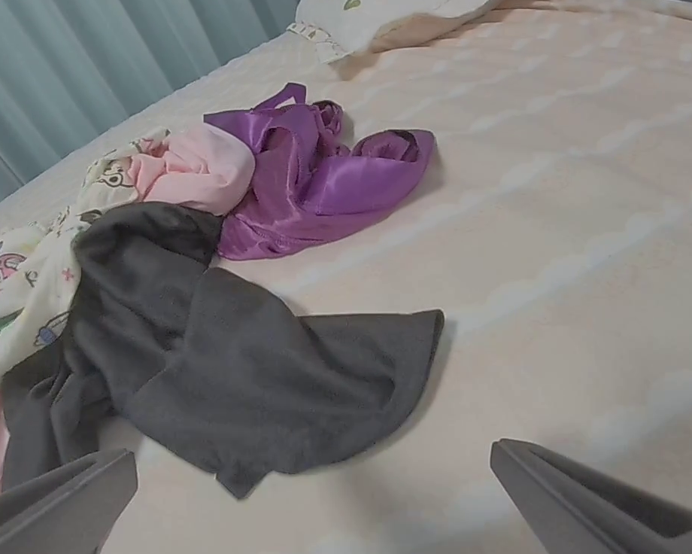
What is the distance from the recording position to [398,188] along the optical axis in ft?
0.803

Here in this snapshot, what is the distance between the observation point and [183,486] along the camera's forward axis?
16.8cm

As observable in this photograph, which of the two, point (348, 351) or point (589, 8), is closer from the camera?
point (348, 351)

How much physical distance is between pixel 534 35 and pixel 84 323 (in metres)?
0.537

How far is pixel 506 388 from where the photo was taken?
0.156 metres

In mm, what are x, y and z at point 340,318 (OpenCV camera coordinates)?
(-3, 21, 197)

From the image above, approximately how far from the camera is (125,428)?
0.664ft

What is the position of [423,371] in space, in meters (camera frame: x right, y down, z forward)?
(0.032, 0.039, 0.159)

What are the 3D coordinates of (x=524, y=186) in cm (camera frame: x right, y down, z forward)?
(11.3, -5.6, 23.3)

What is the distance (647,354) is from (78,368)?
29.2 cm

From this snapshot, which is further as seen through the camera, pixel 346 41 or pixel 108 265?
pixel 346 41

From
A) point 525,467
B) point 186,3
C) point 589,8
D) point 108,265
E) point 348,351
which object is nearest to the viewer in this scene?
point 525,467

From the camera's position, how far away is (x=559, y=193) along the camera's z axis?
0.218 m

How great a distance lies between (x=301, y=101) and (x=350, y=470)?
1.272 feet

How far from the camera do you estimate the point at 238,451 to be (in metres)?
0.160

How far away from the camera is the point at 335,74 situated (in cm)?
49.7

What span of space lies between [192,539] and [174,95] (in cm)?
109.4

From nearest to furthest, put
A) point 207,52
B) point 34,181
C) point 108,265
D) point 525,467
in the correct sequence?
point 525,467
point 108,265
point 34,181
point 207,52

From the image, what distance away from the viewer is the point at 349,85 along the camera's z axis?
0.448 meters

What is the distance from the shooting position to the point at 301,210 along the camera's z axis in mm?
247

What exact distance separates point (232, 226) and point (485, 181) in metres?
0.182

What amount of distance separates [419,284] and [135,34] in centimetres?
146.3
